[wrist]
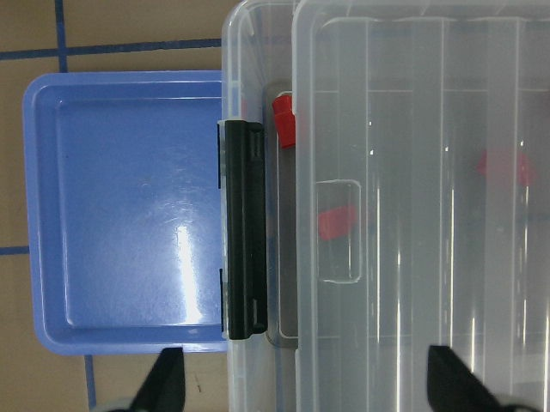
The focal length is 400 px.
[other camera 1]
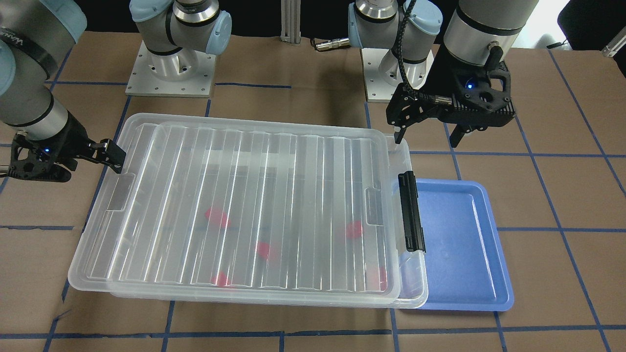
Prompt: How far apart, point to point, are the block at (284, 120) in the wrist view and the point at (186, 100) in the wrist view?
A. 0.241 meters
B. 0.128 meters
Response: B.

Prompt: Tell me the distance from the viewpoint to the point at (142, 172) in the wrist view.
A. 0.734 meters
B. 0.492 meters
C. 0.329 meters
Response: B.

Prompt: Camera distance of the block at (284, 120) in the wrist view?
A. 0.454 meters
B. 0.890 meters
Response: A.

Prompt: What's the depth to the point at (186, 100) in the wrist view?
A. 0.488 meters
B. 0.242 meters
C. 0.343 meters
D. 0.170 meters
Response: A.

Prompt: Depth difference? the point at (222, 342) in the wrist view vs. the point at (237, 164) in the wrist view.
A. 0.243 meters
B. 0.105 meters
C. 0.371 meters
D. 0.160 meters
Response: D.

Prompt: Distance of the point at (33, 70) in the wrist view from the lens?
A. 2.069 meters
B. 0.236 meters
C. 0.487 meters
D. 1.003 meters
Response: C.

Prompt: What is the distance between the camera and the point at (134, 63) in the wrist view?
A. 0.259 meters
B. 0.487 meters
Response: B.

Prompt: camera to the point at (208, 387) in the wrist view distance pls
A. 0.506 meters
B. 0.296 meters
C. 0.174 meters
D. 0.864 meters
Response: A.

